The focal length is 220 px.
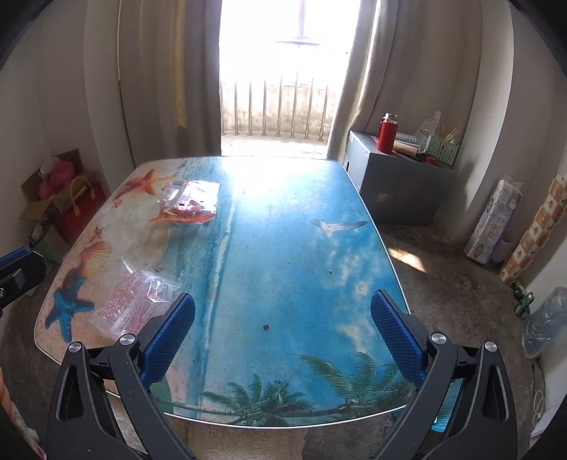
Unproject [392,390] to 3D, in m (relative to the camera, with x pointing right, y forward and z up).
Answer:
(0.123, 0.174, -0.174)

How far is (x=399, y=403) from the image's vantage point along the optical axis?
0.16 metres

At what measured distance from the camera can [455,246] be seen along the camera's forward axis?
1026 millimetres

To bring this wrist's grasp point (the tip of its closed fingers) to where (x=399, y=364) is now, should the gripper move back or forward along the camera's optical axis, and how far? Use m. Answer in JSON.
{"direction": "back", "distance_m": 0.060}

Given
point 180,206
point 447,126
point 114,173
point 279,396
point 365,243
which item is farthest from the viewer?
point 114,173

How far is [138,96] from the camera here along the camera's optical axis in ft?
2.80

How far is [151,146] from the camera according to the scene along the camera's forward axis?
3.495 ft

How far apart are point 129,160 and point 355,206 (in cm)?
136.7

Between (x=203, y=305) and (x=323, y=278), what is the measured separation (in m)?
0.16

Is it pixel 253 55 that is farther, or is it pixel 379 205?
pixel 253 55

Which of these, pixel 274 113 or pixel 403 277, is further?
pixel 274 113

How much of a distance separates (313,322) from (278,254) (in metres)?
0.11

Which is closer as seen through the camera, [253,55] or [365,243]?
[365,243]

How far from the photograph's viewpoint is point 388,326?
0.09 metres

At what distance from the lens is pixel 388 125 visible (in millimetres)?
796

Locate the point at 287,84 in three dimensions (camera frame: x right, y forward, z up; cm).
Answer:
(5.6, 172.8, 142.1)

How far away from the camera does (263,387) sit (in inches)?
7.15

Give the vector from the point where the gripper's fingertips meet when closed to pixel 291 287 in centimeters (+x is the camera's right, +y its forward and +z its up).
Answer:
(1.2, 14.6, -3.2)

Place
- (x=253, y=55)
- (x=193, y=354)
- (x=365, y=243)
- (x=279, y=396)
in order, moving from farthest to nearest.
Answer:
(x=253, y=55)
(x=365, y=243)
(x=193, y=354)
(x=279, y=396)

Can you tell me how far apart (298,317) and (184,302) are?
0.17 m

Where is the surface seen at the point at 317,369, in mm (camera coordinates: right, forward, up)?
(39, 198, -144)

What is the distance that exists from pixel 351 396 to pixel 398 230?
110.0cm

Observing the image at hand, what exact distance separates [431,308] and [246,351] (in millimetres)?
877

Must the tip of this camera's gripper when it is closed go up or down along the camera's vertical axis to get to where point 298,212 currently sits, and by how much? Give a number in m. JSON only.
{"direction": "up", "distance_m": 0.076}

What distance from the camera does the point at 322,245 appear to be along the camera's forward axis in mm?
333

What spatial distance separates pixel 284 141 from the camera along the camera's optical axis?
1989mm

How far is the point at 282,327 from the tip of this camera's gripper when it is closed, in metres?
0.13
